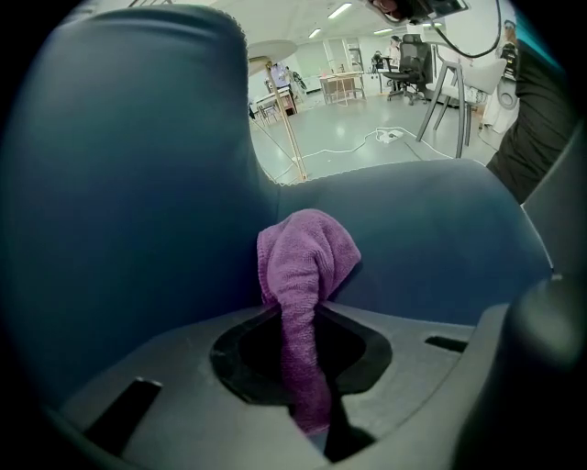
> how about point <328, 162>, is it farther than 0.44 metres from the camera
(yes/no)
Yes.
